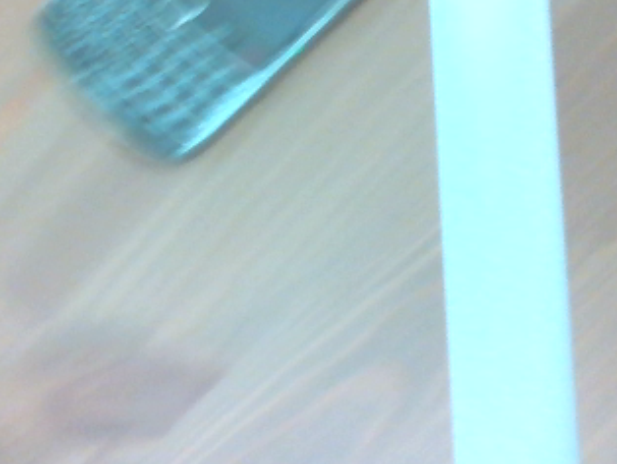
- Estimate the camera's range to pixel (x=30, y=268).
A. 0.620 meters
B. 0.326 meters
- B. 0.326 meters
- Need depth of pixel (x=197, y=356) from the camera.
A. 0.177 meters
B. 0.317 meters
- B. 0.317 meters
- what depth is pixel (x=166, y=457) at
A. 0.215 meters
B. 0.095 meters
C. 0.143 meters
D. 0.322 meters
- D. 0.322 meters
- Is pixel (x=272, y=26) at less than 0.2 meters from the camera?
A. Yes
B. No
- B. No
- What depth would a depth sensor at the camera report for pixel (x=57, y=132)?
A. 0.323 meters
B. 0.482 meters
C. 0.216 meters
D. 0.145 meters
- A. 0.323 meters
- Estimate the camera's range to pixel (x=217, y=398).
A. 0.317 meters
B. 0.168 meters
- A. 0.317 meters
